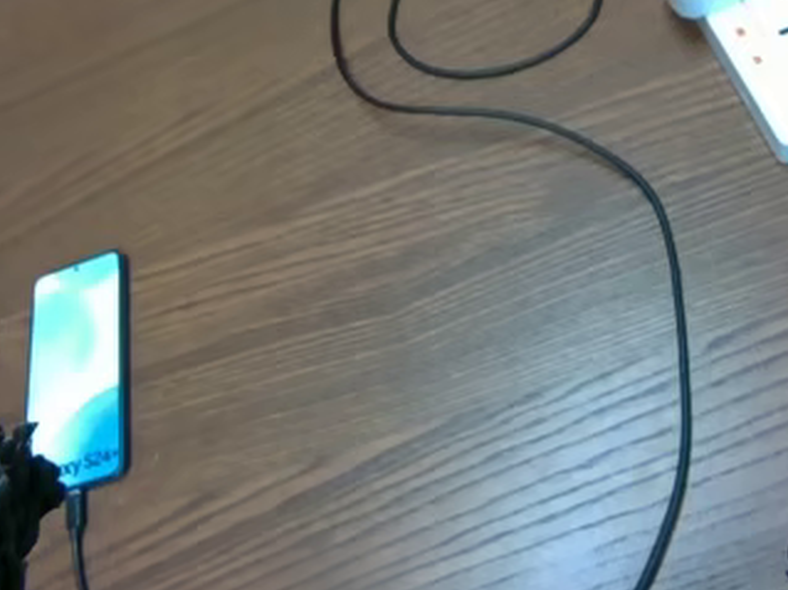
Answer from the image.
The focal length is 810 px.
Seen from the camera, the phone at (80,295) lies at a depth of 22.0 inches.
